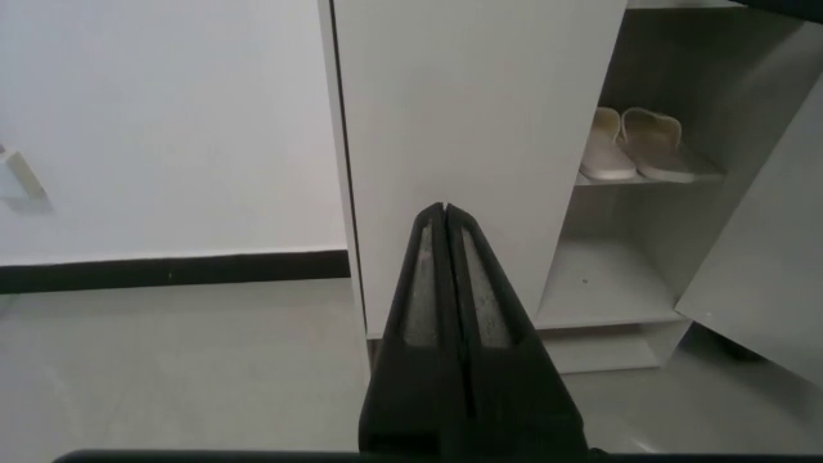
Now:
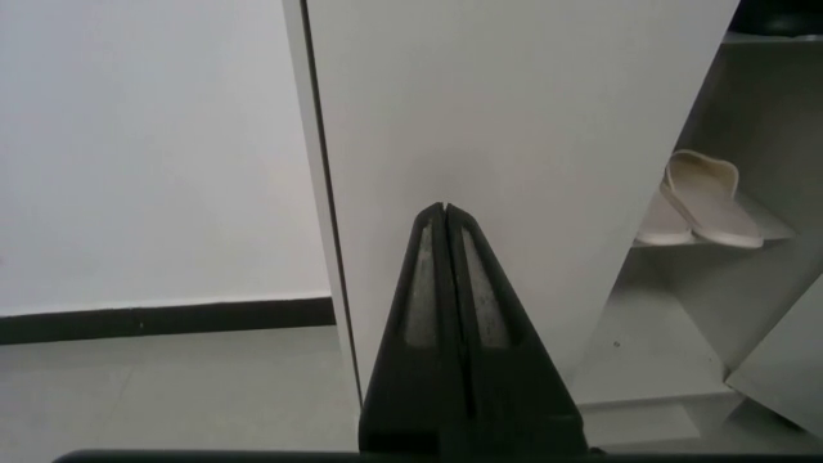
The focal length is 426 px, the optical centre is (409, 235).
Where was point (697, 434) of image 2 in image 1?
[655, 361]
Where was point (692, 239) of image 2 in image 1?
[637, 177]
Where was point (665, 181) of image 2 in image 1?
[620, 135]
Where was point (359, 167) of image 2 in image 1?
[370, 96]
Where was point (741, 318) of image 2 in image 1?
[686, 252]
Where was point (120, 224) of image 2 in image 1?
[157, 179]
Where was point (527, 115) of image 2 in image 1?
[492, 57]
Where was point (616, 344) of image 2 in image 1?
[585, 280]
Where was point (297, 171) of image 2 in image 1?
[312, 132]
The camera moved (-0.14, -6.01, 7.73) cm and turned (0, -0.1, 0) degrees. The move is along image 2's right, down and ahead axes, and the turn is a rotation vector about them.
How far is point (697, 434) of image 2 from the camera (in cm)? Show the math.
Same point in image 1: (655, 361)
Lens distortion: small
Without the rotation = (655, 361) rotated by (0, 0.1, 0) degrees = (656, 361)
Shift in y = 361 − 434 = -73 px
Pixels from centre = 361 − 235 = 126 px
Depth = (focal length × move down − pixels from centre × move ahead) / shift = (426 × (-6.01) − 126 × 7.73) / (-73) = (-2560.26 − 973.98) / (-73) = -3534.24 / (-73) = 48.4 cm
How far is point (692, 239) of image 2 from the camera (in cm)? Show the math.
Same point in image 1: (637, 177)
Lens distortion: small
Without the rotation = (637, 177) rotated by (0, 0.1, 0) degrees = (638, 177)
Shift in y = 177 − 239 = -62 px
Pixels from centre = 177 − 235 = -58 px
Depth = (focal length × move down − pixels from centre × move ahead) / shift = (426 × (-6.01) − (-58) × 7.73) / (-62) = (-2560.26 − (-448.34)) / (-62) = -2111.92 / (-62) = 34.1 cm
